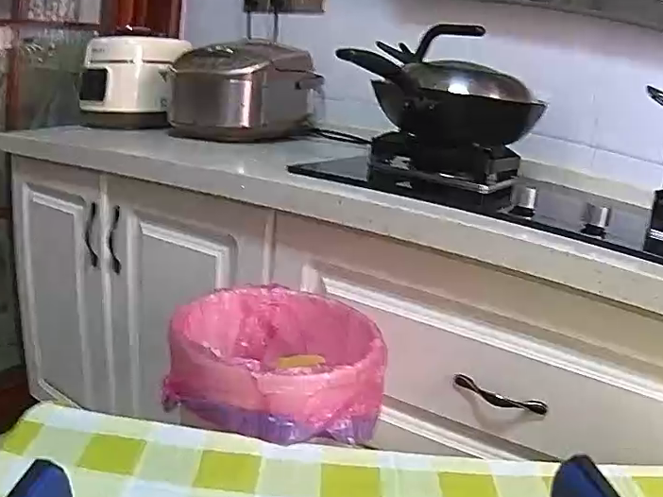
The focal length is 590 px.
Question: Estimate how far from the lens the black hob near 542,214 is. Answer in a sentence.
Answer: Its depth is about 0.732 metres.

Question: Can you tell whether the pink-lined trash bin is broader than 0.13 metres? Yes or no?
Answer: Yes.

